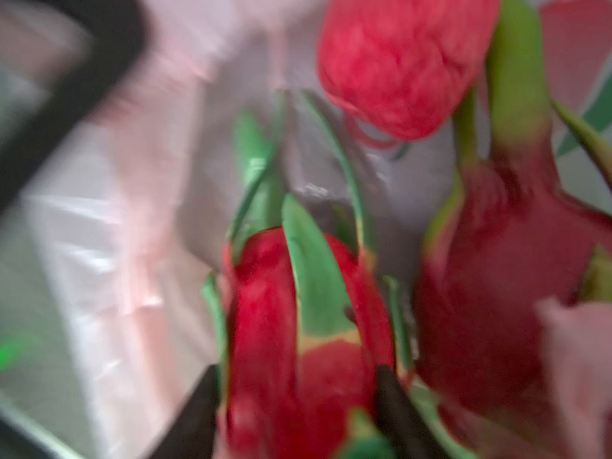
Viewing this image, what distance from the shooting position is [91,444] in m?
0.18

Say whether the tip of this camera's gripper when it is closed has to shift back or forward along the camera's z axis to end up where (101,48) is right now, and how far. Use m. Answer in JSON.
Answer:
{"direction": "back", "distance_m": 0.037}

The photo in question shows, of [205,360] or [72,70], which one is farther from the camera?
[205,360]

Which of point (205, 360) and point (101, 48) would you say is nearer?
point (101, 48)

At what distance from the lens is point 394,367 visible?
0.11m

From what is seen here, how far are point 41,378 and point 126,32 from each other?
233mm

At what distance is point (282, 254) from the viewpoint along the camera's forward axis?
0.332 feet

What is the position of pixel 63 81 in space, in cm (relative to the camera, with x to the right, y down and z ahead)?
(-5.3, -3.0, 5.5)

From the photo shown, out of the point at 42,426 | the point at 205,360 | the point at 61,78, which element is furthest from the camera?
the point at 42,426

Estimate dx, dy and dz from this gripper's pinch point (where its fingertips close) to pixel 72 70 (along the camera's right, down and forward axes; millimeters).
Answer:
(-50, -83, -40)

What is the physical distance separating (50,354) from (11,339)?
0.03m

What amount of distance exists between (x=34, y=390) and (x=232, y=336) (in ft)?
0.66

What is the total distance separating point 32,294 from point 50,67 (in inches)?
7.38

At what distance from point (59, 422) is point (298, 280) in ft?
0.73

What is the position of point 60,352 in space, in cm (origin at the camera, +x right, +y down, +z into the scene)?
(-16.9, 7.9, 17.5)

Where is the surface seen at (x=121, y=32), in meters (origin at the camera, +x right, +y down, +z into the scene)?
(-0.043, -0.043, 0.060)

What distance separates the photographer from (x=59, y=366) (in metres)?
0.18

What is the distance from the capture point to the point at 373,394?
0.272ft

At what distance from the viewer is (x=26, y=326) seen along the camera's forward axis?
17.4 cm

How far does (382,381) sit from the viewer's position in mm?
83

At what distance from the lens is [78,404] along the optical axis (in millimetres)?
179

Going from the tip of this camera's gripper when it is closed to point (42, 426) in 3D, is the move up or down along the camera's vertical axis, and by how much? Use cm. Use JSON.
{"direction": "down", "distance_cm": 8.1}

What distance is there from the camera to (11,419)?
0.601 feet

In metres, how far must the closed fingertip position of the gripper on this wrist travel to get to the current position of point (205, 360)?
0.09

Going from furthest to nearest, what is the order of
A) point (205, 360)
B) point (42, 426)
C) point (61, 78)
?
point (42, 426) > point (205, 360) > point (61, 78)
